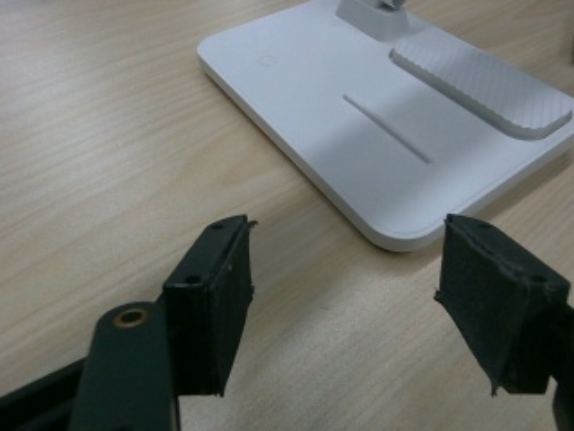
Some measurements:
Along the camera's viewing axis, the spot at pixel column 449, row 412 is 11 cm out.
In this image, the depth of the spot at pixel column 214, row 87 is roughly 22 cm.
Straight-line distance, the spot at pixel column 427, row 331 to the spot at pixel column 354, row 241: 4 cm.
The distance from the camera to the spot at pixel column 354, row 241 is 15 cm.
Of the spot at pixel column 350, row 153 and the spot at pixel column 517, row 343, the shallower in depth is the spot at pixel column 517, row 343.
